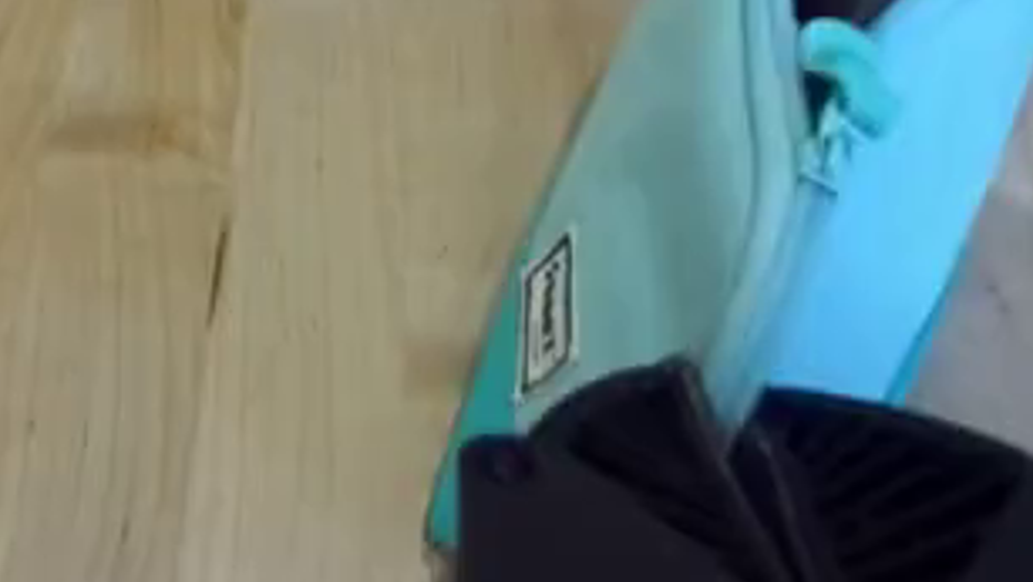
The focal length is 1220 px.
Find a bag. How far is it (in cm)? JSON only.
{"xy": [741, 243], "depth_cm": 21.1}
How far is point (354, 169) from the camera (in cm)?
32.1
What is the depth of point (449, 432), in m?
0.28
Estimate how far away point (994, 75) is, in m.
0.26
